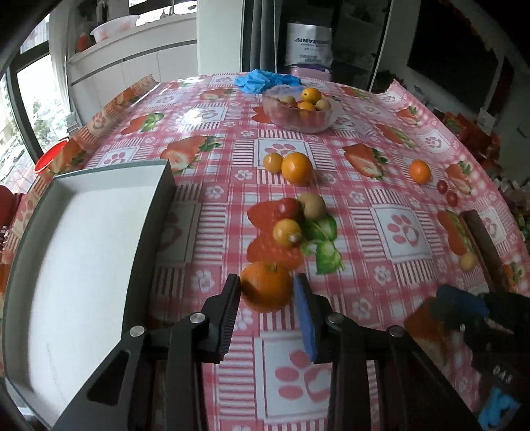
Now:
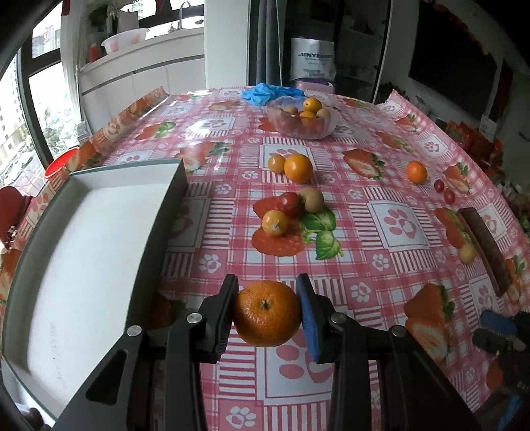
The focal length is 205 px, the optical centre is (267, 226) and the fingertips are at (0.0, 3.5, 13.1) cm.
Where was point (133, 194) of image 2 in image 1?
[118, 198]
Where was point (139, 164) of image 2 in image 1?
[123, 166]
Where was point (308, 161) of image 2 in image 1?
[307, 160]
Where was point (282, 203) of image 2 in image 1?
[279, 210]
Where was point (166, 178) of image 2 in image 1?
[151, 182]
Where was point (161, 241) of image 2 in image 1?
[150, 253]
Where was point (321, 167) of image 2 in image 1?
[320, 166]
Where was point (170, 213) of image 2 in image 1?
[157, 221]
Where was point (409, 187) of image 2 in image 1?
[412, 187]
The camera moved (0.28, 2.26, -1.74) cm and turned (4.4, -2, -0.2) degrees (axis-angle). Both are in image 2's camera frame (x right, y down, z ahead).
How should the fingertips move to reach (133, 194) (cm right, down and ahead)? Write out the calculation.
Match in image 1: (118, 198)
Lens distortion: significant, but it mostly cancels in the depth
Corrected for the turn = (118, 198) rotated by (-4.4, 2, 0.2) degrees = (130, 214)
Parallax in y = 214 - 194 = 20 px
Pixels from centre = 214 - 226 = -12 px
Depth = (focal length * move down - pixels from centre * move ahead) / parallax = (205 * 2.26 - (-12) * (-1.74)) / 20 = (463.3 - 20.88) / 20 = 442.42 / 20 = 22.1 cm
Right of the camera: about -17.2 cm
Down from the camera: about -4.2 cm
Offset = (right, down, depth) - fingertips = (-17.2, -4.2, 22.1) - (0.0, 3.5, 13.1) = (-17.2, -7.7, 9.0) cm
Between the fingers? no
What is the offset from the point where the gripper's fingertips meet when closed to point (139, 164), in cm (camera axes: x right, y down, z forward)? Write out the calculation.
Match in image 1: (123, 166)
Lens distortion: significant, but it mostly cancels in the depth
Corrected for the turn = (123, 166) rotated by (-4.4, 2, 0.2) degrees = (136, 183)
Parallax in y = 183 - 164 = 19 px
Pixels from centre = 183 - 226 = -43 px
Depth = (focal length * move down - pixels from centre * move ahead) / parallax = (205 * 2.26 - (-43) * (-1.74)) / 19 = (463.3 - 74.82) / 19 = 388.48 / 19 = 20.4 cm
Right of the camera: about -15.3 cm
Down from the camera: about -7.5 cm
Offset = (right, down, depth) - fingertips = (-15.3, -7.5, 20.4) - (0.0, 3.5, 13.1) = (-15.3, -11.0, 7.3) cm
Between the fingers? no
